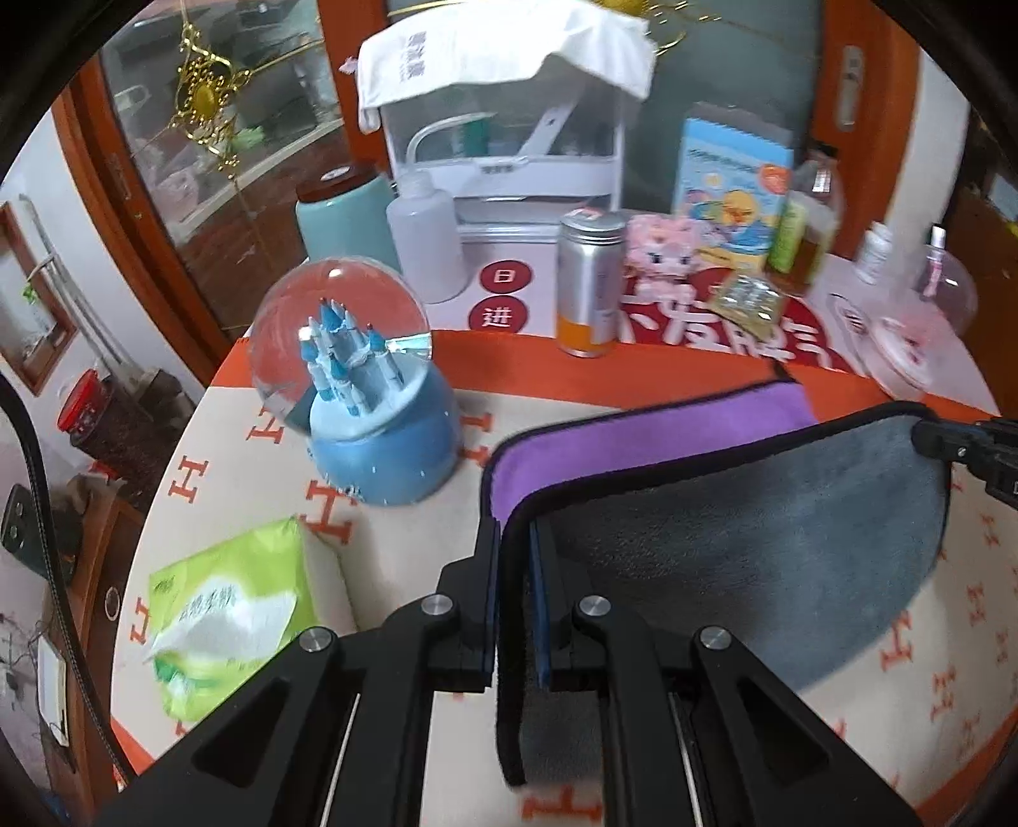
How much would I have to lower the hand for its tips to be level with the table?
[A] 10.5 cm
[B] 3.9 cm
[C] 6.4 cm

[A]

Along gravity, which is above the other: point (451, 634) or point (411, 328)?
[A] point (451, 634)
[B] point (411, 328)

[A]

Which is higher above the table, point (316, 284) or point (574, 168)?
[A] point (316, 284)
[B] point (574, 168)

[A]

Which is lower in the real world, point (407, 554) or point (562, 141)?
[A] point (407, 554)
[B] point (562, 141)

[A]

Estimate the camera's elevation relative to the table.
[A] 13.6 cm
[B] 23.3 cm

[B]

